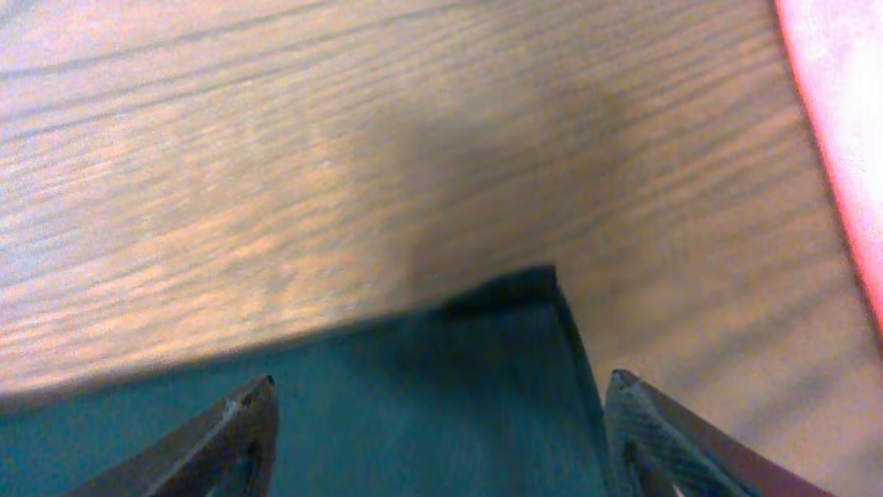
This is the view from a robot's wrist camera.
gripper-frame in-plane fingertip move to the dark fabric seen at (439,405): right by 0.1 cm, down by 4.0 cm
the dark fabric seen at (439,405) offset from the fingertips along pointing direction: 4.3 cm
